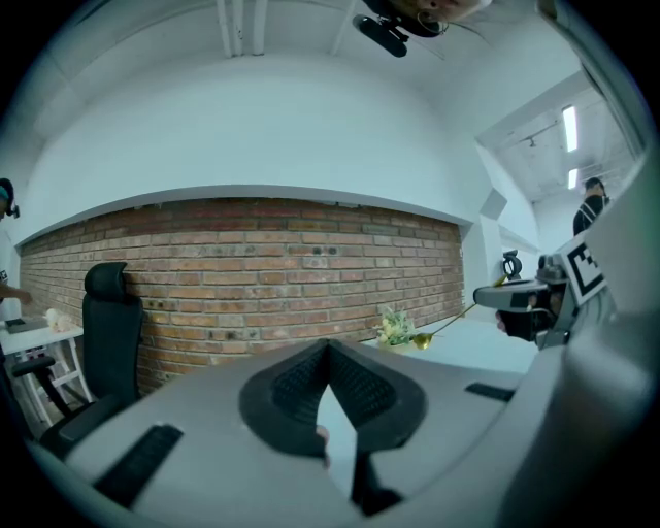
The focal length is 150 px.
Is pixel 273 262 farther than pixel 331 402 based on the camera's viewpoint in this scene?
Yes

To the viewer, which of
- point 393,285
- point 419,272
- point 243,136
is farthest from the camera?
point 419,272

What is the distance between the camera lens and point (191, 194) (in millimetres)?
477

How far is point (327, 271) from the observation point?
692mm

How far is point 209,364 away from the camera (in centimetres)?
50.0

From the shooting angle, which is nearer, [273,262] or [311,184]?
[311,184]

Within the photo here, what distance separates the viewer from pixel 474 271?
0.91 m

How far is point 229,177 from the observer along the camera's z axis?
479mm

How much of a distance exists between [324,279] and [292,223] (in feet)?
0.95

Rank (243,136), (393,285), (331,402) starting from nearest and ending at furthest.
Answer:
(331,402) → (243,136) → (393,285)

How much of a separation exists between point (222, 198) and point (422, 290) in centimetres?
115.4

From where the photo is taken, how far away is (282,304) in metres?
0.62

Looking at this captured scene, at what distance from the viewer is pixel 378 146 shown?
678mm

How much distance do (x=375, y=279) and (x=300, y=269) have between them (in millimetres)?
372

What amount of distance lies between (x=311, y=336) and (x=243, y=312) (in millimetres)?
305

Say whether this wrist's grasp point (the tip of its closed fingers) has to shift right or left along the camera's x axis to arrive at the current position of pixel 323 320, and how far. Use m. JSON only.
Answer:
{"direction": "left", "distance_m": 0.036}

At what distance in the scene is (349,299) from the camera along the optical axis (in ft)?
2.31

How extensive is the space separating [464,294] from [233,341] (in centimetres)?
150.5

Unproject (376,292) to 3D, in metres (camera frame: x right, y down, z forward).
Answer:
(0.236, 0.144, 0.749)

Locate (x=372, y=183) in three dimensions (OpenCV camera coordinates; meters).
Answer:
(0.194, -0.364, 0.642)

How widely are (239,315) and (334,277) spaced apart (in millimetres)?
437

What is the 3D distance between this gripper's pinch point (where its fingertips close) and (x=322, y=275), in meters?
0.57

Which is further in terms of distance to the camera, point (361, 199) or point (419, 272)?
point (419, 272)

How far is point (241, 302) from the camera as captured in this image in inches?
22.72

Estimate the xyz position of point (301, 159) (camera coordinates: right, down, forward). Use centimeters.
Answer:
(-11.4, -42.6, 56.1)

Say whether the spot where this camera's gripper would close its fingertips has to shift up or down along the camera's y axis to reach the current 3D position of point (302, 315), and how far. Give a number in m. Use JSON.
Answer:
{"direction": "down", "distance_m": 0.167}

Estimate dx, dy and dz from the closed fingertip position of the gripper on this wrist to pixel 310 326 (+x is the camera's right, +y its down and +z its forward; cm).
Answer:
(-8.9, 22.0, 53.4)
